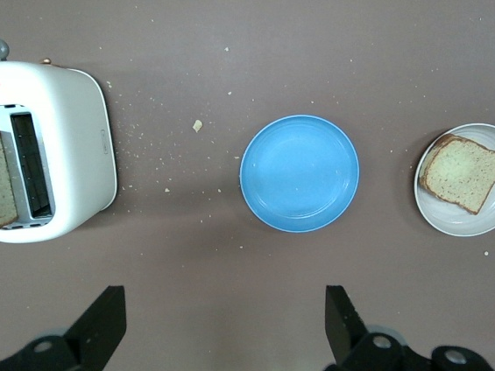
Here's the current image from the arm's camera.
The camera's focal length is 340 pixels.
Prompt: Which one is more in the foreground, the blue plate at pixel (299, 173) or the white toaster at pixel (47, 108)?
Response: The white toaster.

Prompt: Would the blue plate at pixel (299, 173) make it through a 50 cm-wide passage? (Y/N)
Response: Y.

